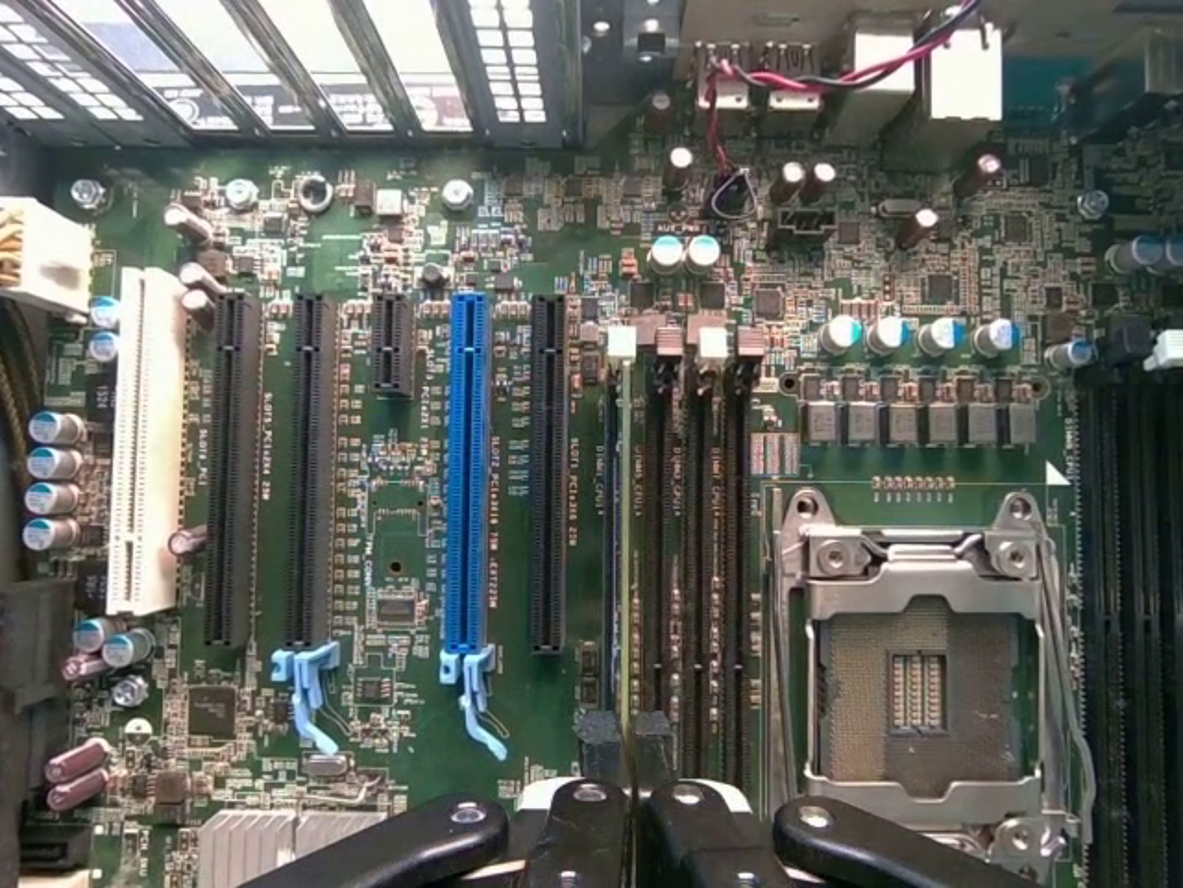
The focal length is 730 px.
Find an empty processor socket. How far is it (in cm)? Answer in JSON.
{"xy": [917, 687], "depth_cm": 18.6}
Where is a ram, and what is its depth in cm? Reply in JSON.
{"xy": [625, 537], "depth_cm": 18.2}
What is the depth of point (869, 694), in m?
0.186
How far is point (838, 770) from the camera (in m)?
0.184
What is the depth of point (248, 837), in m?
0.178
